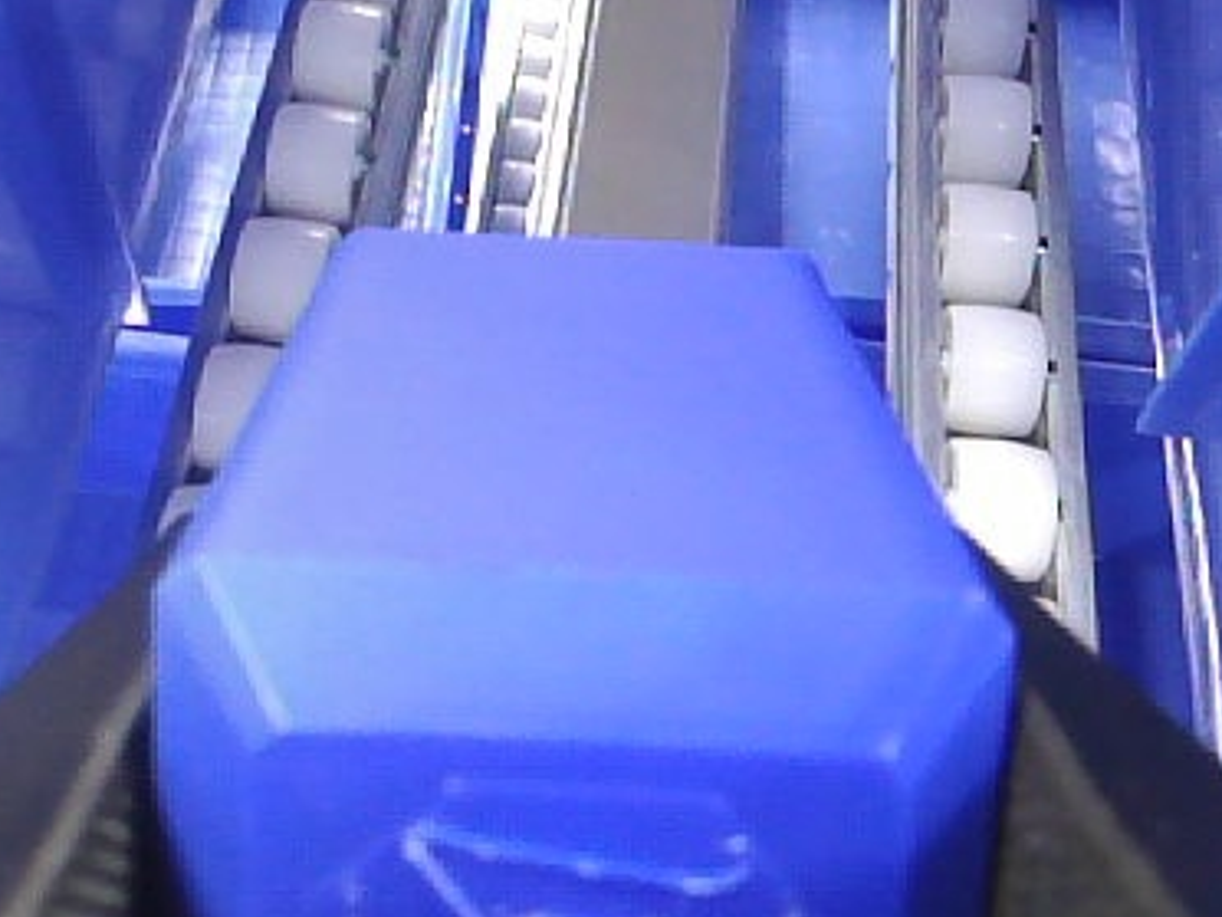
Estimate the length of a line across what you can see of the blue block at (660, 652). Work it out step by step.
Real size ≈ 4.4 cm
Edge pixels: (159, 652), (1010, 652)
Apparent size = 1010 - 159 = 851 px
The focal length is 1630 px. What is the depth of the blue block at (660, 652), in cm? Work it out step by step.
Distance from the camera = focal length · real size / apparent size = 1630 · 4.4 / 851 = 8.4 cm
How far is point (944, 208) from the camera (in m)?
0.410
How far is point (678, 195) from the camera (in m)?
0.372
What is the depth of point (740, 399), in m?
0.113
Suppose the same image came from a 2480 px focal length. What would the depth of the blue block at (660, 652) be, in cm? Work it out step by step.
Distance from the camera = focal length · real size / apparent size = 2480 · 4.4 / 851 = 12.8 cm
